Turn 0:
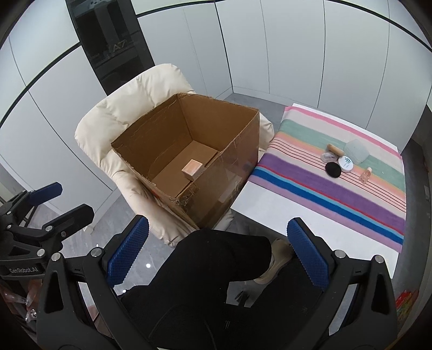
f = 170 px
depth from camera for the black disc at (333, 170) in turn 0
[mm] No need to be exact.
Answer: Close to 406 millimetres.
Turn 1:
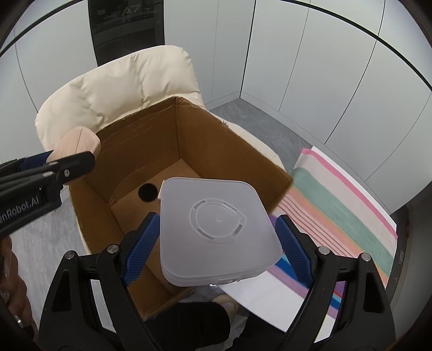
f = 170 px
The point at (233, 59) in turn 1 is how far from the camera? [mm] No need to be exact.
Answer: Roughly 1092 millimetres.
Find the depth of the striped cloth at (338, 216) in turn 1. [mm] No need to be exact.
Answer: Its depth is about 376 millimetres.
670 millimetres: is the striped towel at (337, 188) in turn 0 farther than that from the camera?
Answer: No.
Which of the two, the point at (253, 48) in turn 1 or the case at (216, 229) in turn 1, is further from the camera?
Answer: That would be the point at (253, 48) in turn 1.
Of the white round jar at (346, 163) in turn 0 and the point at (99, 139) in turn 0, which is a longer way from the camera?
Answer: The point at (99, 139) in turn 0, by depth.
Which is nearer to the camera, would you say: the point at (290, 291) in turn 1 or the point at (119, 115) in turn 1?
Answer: The point at (290, 291) in turn 1 is nearer the lens.
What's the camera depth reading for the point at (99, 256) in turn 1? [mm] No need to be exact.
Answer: It's about 60 millimetres away.
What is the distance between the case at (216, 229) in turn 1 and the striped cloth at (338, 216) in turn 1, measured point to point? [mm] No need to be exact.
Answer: The distance is about 450 millimetres.
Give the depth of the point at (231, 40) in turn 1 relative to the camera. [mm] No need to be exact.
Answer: I'd say 940 millimetres.
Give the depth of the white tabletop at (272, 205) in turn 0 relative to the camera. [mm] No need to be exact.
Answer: Around 399 millimetres.
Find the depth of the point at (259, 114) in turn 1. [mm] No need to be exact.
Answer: The depth is 1373 millimetres.
